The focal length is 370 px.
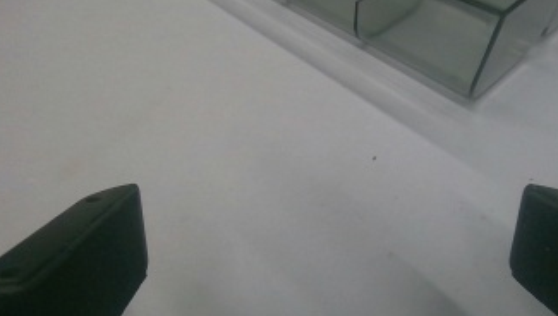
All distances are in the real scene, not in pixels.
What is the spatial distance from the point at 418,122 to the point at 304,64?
6.2 centimetres

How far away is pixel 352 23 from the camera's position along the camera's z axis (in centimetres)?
18.5

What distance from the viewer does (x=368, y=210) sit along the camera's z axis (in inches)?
5.16

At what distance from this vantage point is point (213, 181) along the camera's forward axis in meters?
0.144

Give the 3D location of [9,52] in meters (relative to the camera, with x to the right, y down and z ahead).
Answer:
(-0.148, -0.058, 0.208)

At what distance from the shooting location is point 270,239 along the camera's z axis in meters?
0.127

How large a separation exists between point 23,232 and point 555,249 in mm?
161

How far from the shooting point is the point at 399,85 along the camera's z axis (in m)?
0.170

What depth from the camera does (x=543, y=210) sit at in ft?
0.244

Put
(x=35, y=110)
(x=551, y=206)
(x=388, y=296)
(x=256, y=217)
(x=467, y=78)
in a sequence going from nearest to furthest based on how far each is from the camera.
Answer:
1. (x=551, y=206)
2. (x=388, y=296)
3. (x=256, y=217)
4. (x=467, y=78)
5. (x=35, y=110)

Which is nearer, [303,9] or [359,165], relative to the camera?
[359,165]

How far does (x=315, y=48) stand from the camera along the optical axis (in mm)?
190

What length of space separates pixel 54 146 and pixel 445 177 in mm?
161

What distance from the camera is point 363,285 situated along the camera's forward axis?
11.5 cm

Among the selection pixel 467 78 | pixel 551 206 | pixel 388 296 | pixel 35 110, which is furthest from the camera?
pixel 35 110

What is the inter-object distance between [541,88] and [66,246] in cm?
18.7

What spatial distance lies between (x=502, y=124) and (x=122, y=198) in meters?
0.146

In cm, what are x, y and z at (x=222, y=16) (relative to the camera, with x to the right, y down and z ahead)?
(-3.2, -8.1, 21.6)

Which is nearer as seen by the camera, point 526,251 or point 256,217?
point 526,251

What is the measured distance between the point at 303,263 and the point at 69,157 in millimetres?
108

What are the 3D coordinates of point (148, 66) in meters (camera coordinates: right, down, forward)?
(-0.066, -0.046, 0.192)

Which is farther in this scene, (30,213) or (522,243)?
(30,213)

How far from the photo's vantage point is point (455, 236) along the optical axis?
0.122 metres
